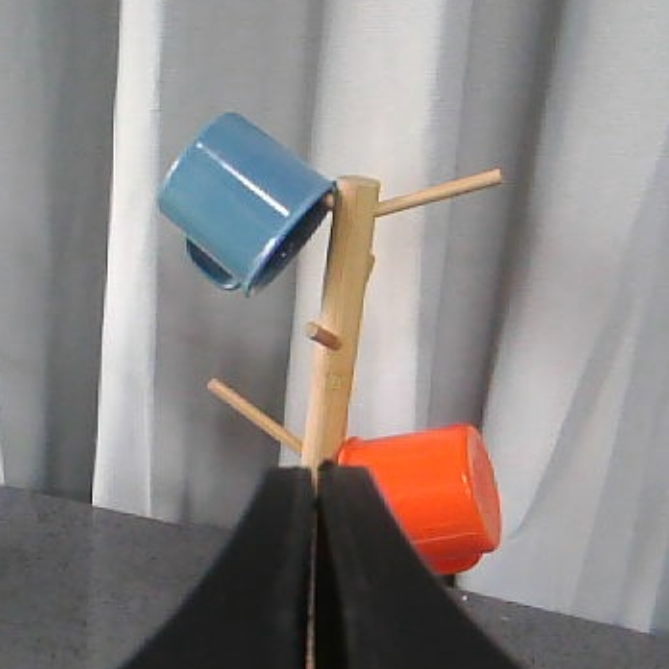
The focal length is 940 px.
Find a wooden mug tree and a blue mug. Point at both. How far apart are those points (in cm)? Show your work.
Wooden mug tree: at (358, 208), depth ≈ 45.9 cm
Blue mug: at (243, 198), depth ≈ 45.5 cm
Offset in the image plane ≈ 5.6 cm
Depth offset = 45.9 - 45.5 = 0.4 cm
Distance = √(offset in the image plane² + depth offset²) = √(5.6² + 0.4²) = 5.6 cm
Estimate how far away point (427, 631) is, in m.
0.077
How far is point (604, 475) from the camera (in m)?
0.585
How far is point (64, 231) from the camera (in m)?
0.669
